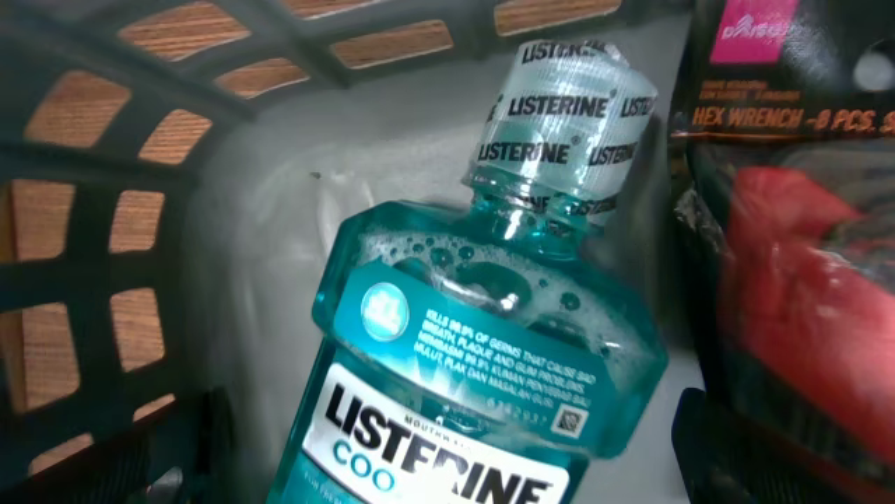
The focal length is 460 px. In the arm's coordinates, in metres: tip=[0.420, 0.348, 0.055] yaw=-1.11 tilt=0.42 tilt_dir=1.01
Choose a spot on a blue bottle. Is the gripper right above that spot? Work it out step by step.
Blue bottle: at (490, 366)
Spot straight below the gripper: (443, 413)
Error right in the image: about 0.010 m
Error up in the image: about 0.014 m
Image right, in the arm's axes = (cos(yaw), sin(yaw)) = (cos(-1.11), sin(-1.11)) = (0.445, -0.896)
Image up, in the arm's axes = (-sin(yaw), cos(yaw)) = (0.896, 0.445)
Move = error right * image right + error up * image up = 0.010 * (0.445, -0.896) + 0.014 * (0.896, 0.445) = (0.017, -0.003) m
New position = tip + move = (0.420, 0.348) + (0.017, -0.003) = (0.437, 0.345) m
Length of the move = sqrt(0.017^2 + (-0.003)^2) = 0.017 m
Lined up (within 0.02 m)? 0.017 < 0.02, so yes
